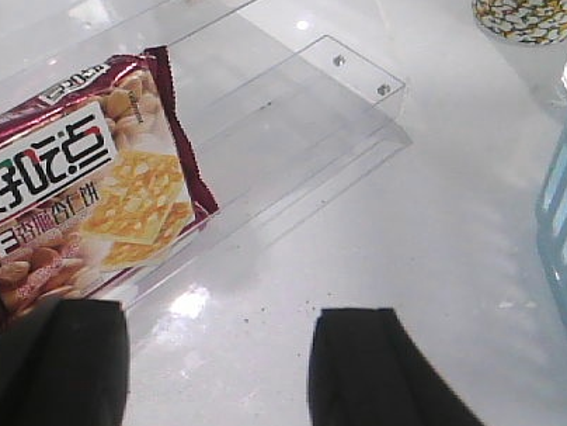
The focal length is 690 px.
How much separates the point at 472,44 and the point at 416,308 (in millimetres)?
264

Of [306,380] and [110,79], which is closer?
[110,79]

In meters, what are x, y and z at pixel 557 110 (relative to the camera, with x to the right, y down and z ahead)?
(0.204, -0.077, 0.534)

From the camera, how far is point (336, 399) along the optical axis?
9.6 cm

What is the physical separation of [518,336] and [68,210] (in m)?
0.264

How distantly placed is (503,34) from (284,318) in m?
0.323

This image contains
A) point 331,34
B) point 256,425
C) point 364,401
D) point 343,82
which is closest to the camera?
point 364,401

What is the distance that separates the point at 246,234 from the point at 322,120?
122 millimetres

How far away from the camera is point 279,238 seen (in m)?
0.448

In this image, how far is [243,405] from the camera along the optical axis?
376 millimetres

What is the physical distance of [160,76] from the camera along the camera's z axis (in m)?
0.369

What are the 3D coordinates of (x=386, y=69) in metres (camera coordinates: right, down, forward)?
(0.082, -0.115, 0.557)

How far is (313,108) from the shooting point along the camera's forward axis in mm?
526

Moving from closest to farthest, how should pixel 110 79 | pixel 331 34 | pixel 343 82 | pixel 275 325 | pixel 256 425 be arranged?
pixel 110 79 → pixel 256 425 → pixel 275 325 → pixel 343 82 → pixel 331 34

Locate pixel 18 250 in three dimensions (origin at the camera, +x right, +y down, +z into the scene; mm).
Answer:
(-133, 19, 339)

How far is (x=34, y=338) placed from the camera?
9.9cm

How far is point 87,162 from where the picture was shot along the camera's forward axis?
1.140 ft

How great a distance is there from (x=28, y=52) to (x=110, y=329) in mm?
501

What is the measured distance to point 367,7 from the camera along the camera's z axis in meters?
0.608

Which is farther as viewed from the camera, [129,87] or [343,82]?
[343,82]

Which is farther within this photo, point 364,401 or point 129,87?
point 129,87

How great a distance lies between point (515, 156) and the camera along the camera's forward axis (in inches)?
19.80

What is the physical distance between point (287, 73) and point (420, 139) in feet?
0.392
